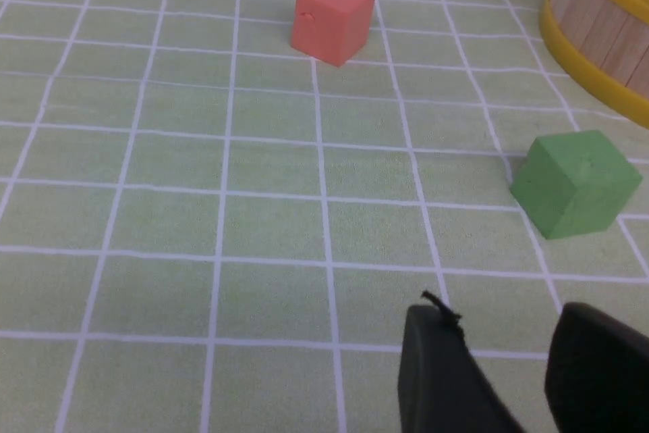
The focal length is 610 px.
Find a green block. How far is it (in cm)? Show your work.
Pixel: (577, 180)
Opposite edges: (533, 142), (610, 224)
Size in pixels = sqrt((610 - 533)**2 + (224 - 142)**2) = 112 px
True size ~ 5.2 cm
Depth = focal length * true size / size in pixels = 610 * 5.2 / 112 = 28.3 cm
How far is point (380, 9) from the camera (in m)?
0.42
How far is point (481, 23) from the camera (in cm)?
41.8
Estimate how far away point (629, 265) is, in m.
0.28
